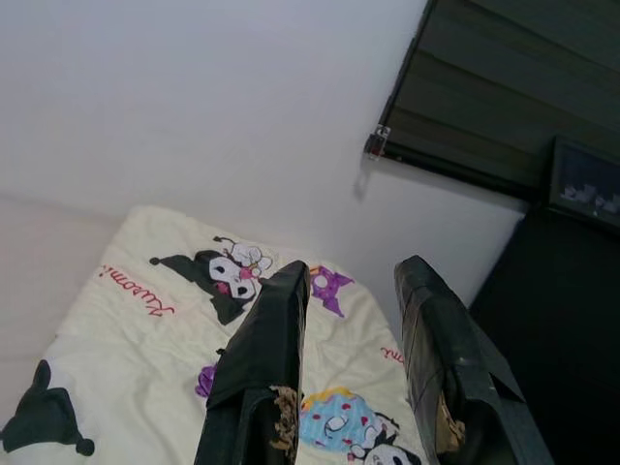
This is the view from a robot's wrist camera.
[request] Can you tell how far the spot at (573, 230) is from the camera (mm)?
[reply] 949
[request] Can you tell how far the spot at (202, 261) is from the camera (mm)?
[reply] 788
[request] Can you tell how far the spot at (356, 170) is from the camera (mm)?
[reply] 962
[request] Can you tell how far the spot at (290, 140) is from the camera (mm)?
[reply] 904
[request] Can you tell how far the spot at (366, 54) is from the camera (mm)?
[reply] 857
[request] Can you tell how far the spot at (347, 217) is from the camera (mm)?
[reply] 1010
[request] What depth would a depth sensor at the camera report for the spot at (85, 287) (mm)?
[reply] 638
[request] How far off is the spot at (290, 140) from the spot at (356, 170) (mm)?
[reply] 181
